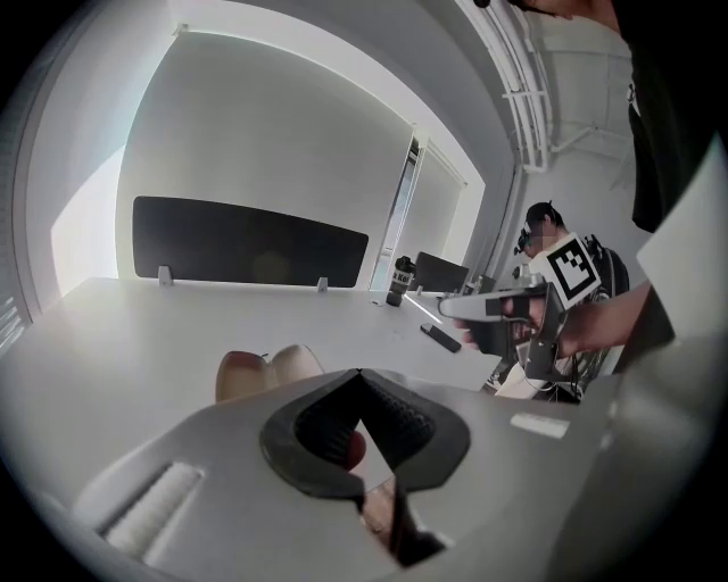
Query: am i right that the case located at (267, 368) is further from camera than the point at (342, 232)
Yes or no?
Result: No
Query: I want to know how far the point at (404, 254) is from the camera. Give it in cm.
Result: Its depth is about 120.8cm.
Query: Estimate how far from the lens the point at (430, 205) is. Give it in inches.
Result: Approximately 46.5in.
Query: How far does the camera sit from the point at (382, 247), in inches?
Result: Looks like 43.4in.
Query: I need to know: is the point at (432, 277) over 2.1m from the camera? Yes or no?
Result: No
